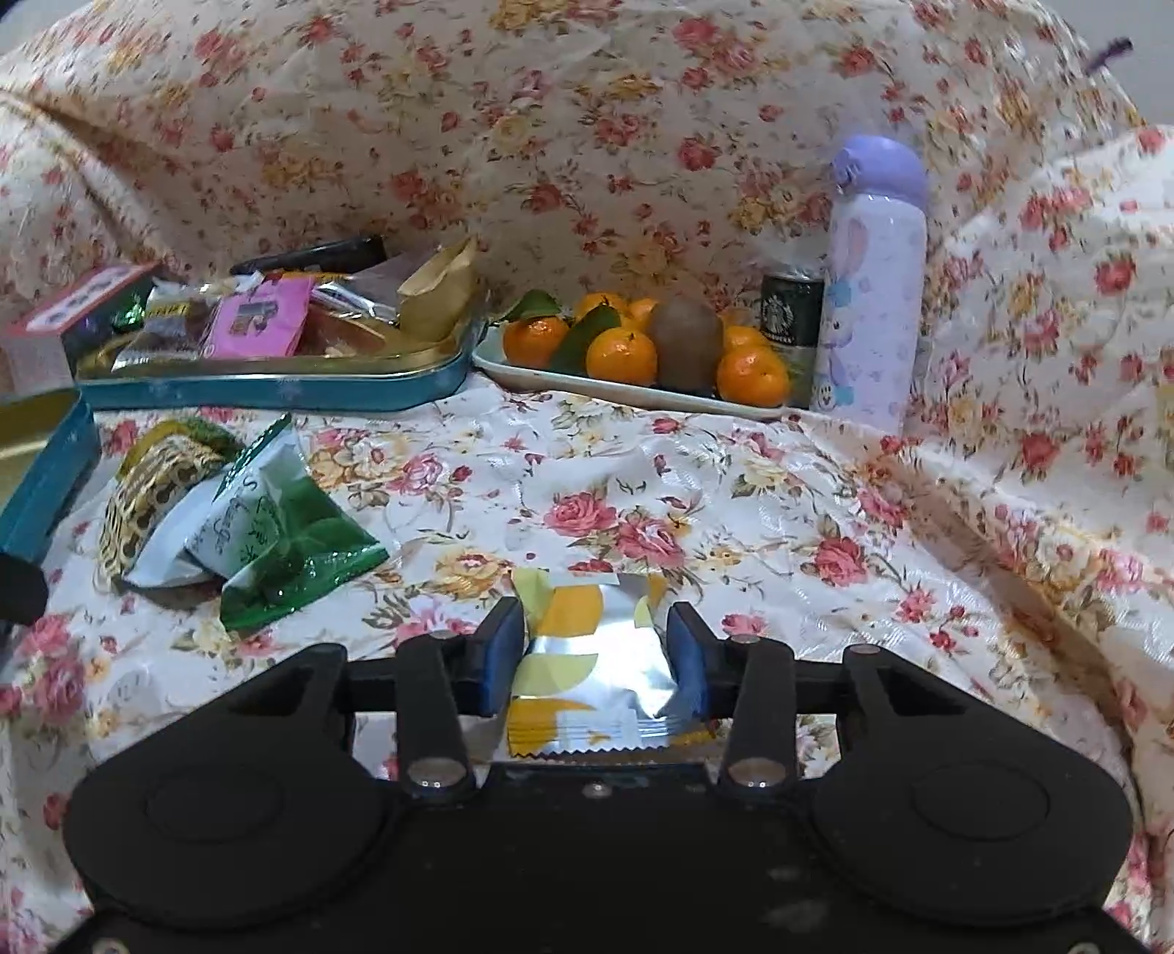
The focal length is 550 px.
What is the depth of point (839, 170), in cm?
26.7
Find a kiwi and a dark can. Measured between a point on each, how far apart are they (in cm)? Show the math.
Kiwi: at (687, 348), depth: about 31.3 cm
Dark can: at (789, 317), depth: about 34.0 cm
Offset across the image: about 8.1 cm
Depth offset = 34.0 - 31.3 = 2.7 cm
Straight-line distance = sqrt(offset across the image^2 + depth offset^2) = sqrt(8.1^2 + 2.7^2) = 8.5 cm
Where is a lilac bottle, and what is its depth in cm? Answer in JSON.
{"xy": [872, 293], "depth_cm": 27.7}
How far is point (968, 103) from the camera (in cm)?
25.2
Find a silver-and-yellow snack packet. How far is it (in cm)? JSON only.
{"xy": [580, 617], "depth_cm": 13.5}
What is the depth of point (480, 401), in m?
0.283
